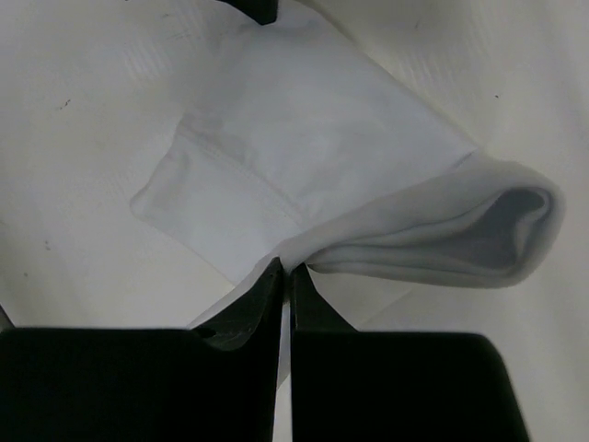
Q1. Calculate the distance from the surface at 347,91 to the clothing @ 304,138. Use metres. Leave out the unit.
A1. 0.041

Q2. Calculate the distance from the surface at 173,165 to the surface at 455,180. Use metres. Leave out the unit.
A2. 0.195

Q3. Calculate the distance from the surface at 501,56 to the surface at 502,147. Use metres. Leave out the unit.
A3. 0.054

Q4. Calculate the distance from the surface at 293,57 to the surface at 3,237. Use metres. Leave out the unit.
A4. 0.291

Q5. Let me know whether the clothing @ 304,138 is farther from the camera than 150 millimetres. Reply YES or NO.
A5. YES

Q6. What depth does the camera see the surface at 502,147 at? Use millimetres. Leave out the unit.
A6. 225

